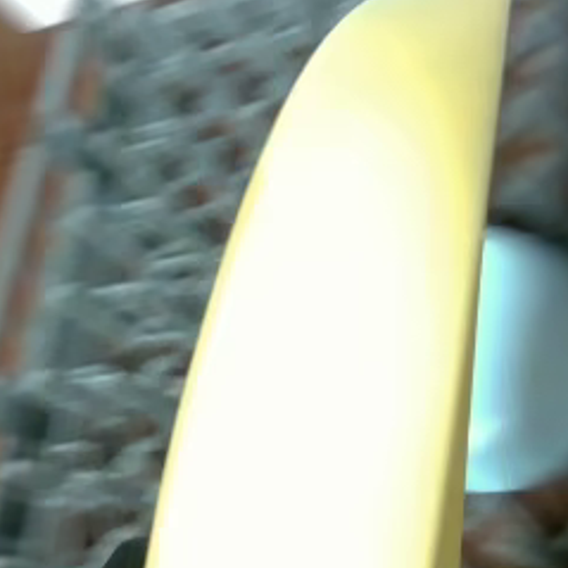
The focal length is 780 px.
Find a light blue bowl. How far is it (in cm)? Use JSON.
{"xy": [543, 369], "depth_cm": 29.3}
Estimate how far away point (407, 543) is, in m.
0.06
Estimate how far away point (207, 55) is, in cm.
57.0
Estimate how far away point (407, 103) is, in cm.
7.8
